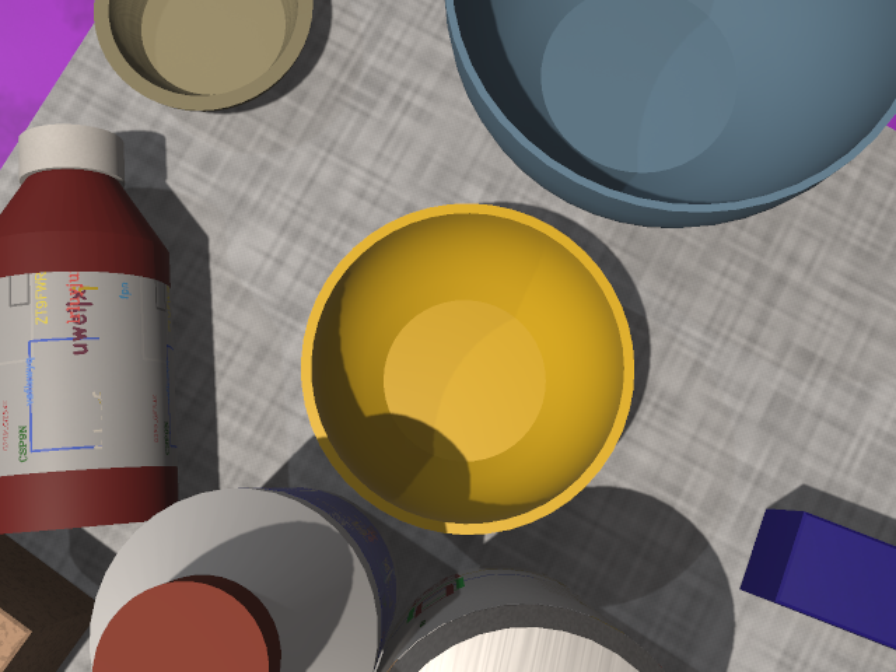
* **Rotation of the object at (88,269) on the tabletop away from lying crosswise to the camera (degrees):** 85
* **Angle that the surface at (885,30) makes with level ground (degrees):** 79
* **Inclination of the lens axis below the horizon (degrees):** 81
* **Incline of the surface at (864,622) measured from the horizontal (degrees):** 0
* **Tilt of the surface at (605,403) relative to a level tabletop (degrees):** 76
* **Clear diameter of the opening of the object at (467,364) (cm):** 8.8
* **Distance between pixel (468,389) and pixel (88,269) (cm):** 11.9
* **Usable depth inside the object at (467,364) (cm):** 3.9
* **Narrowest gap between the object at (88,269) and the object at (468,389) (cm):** 4.1
